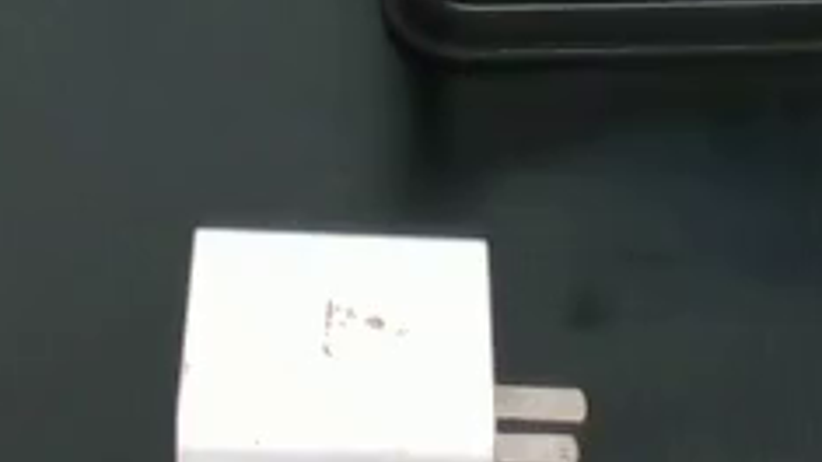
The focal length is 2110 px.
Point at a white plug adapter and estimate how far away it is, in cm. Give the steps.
Position in the image: (344, 404)
Edges: (182, 374), (573, 391)
Size in pixels = √((573 − 182)² + (391 − 374)²) = 391 px
Actual size ≈ 6.8 cm
Distance from the camera = focal length × actual size / size in pixels = 2110 × 6.8 / 391 = 36.7 cm
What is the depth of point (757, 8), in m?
0.45
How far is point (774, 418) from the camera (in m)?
0.38
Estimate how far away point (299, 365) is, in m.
0.35
